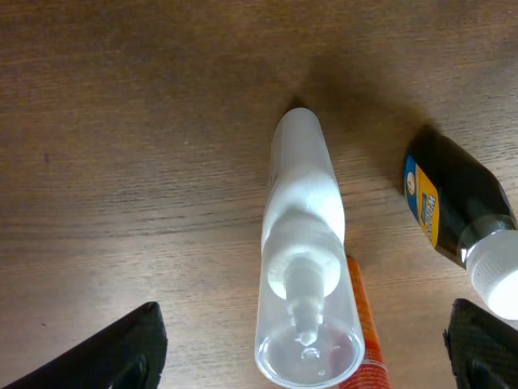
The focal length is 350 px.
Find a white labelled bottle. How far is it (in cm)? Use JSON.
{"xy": [310, 338], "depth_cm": 9.2}
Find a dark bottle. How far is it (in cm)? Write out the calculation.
Position in the image: (458, 203)
Edges: (441, 252), (508, 202)
Span in the image = sqrt((508 - 441)^2 + (252 - 202)^2) = 84 px
Actual span ≈ 3.8 cm
Distance from the camera = focal length * actual span / span in the image = 350 * 3.8 / 84 = 15.8 cm
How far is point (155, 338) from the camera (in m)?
0.090
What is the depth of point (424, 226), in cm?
18.9
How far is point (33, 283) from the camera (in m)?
0.259
